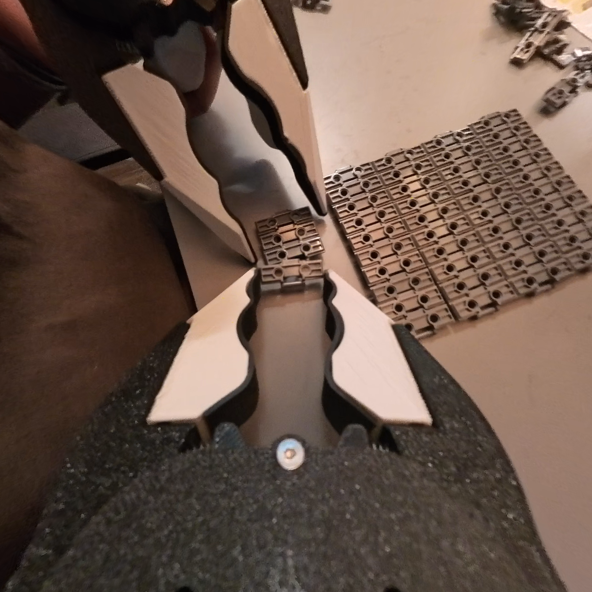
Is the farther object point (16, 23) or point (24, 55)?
point (24, 55)

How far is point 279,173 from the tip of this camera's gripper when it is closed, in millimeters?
82

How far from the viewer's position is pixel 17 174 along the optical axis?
5.53 inches

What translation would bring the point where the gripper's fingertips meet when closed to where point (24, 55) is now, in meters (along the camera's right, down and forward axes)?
(-0.168, -0.134, 0.000)

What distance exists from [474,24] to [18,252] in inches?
14.43

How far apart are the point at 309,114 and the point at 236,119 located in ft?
0.311

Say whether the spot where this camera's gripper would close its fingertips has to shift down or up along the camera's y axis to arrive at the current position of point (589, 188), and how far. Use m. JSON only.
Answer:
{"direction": "up", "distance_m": 0.058}

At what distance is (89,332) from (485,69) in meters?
0.332

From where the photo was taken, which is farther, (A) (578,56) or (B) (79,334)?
(A) (578,56)

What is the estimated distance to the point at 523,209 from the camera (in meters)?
0.160

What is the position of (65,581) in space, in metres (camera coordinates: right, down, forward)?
(-0.034, 0.043, 0.037)

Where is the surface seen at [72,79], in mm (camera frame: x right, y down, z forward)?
(-88, -85, 97)

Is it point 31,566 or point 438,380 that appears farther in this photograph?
point 438,380

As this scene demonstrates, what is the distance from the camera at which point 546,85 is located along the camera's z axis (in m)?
0.192

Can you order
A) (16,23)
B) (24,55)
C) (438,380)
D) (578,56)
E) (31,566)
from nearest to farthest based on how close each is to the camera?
1. (31,566)
2. (438,380)
3. (16,23)
4. (24,55)
5. (578,56)

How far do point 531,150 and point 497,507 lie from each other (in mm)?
223

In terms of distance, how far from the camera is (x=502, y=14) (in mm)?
210

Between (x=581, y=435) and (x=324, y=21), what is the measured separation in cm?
35.3

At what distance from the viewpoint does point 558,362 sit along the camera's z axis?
14.2 cm

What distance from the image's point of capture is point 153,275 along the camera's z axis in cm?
15.5

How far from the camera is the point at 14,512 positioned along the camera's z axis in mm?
84

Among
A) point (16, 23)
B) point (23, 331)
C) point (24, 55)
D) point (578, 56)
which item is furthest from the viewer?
point (578, 56)

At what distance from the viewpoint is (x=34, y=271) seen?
122mm

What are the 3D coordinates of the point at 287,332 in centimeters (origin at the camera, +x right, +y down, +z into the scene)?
(-0.5, 2.3, 15.3)

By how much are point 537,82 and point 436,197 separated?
14.0 cm

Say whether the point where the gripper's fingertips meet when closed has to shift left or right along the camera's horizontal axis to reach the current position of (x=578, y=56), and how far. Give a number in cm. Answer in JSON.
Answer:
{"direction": "right", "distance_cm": 21.9}

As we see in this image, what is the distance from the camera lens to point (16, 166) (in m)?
0.143
